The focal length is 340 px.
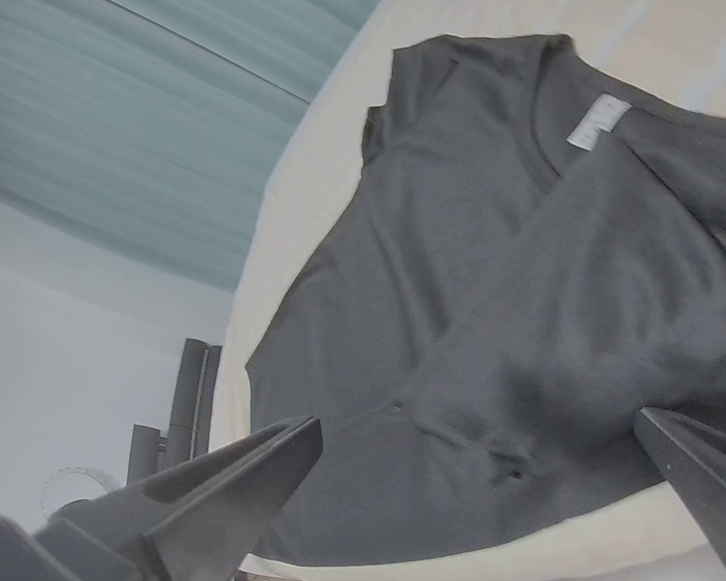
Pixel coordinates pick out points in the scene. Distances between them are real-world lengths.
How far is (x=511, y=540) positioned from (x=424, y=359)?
3.99 inches

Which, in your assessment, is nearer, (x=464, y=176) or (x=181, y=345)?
(x=464, y=176)

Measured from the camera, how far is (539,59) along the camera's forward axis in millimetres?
166

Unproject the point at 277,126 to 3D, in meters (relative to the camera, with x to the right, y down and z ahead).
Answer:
(-0.485, -0.833, 1.728)

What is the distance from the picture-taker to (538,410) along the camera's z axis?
0.378 feet

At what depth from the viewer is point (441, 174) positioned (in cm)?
23.8

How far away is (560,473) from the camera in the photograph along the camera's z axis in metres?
0.104

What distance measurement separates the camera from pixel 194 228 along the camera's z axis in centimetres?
227.1

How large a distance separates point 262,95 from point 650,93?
184.1 centimetres

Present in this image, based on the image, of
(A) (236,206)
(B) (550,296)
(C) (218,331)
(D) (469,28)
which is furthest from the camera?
(C) (218,331)

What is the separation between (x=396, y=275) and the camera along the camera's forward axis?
0.822 feet

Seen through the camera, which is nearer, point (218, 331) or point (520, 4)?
point (520, 4)

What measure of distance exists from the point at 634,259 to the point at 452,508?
0.446ft

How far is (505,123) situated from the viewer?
0.188 meters

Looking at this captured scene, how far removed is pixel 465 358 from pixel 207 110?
1972 millimetres

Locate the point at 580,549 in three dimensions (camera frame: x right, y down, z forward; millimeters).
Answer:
(75, 105, 100)

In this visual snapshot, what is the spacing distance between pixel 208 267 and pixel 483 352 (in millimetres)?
2707

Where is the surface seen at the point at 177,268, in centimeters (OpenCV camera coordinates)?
(-138.5, -13.2, 253.9)

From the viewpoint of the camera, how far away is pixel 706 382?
0.068m

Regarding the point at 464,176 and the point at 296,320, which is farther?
the point at 296,320

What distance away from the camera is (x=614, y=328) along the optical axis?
0.097m

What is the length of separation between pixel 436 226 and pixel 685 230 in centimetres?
15.8

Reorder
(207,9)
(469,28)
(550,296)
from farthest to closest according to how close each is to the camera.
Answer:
(207,9), (469,28), (550,296)
